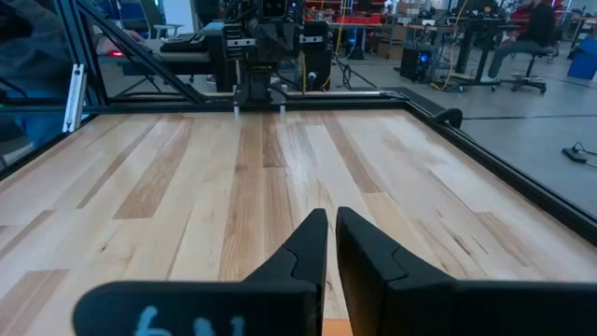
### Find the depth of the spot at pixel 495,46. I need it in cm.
about 402.5 cm

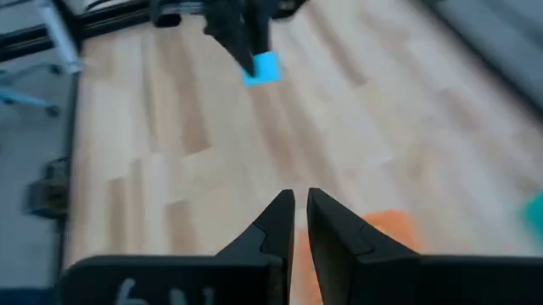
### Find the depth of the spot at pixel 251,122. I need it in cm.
about 47.4 cm

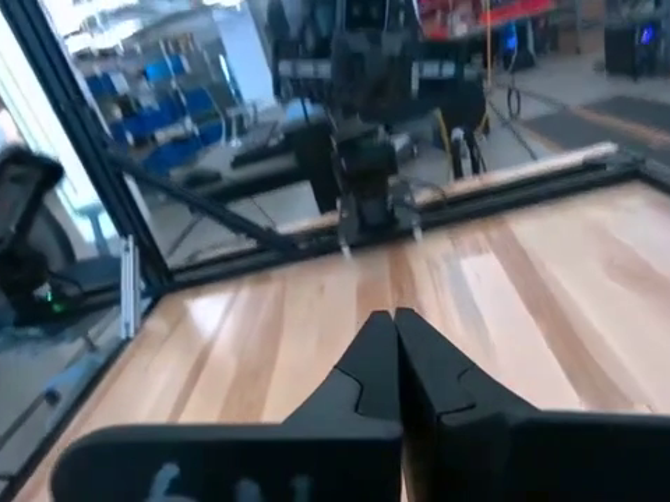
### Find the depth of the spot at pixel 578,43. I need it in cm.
about 486.9 cm

